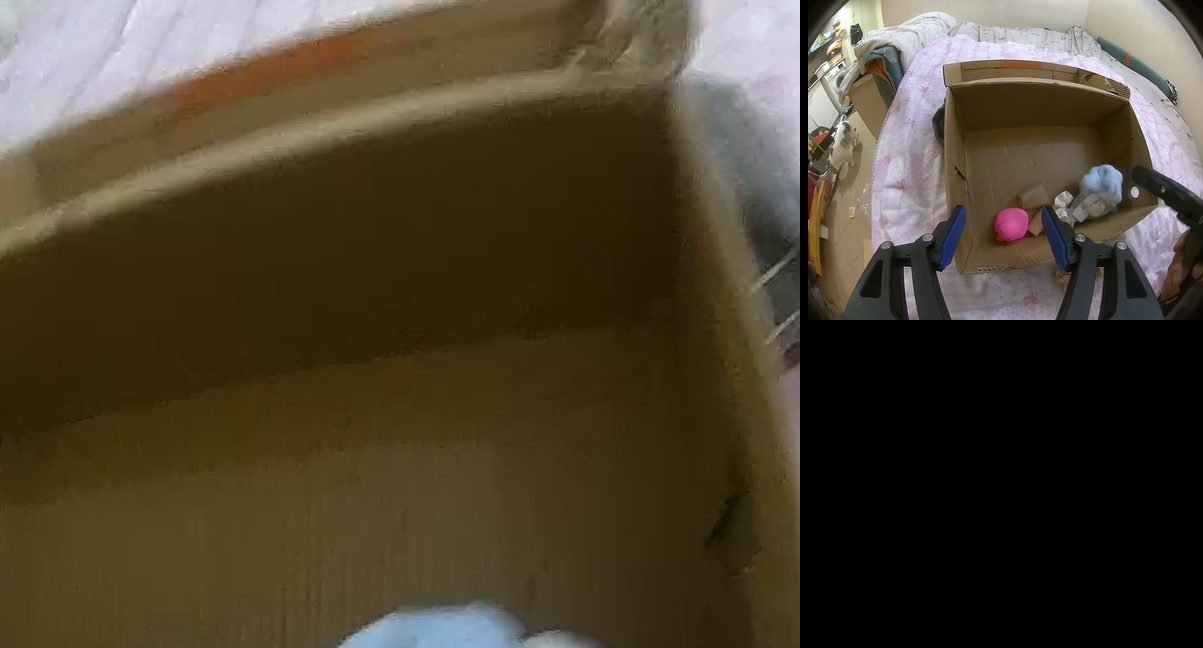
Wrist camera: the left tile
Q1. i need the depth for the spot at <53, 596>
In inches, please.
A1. approx. 10.0 in

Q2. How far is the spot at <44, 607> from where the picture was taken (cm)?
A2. approx. 25.2 cm

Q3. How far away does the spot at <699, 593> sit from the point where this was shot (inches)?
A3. approx. 7.7 in

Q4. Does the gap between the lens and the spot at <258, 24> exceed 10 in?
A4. yes

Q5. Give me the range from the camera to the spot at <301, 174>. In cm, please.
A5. approx. 18.6 cm

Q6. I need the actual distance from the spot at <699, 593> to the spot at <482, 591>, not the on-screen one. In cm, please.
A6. approx. 6.5 cm

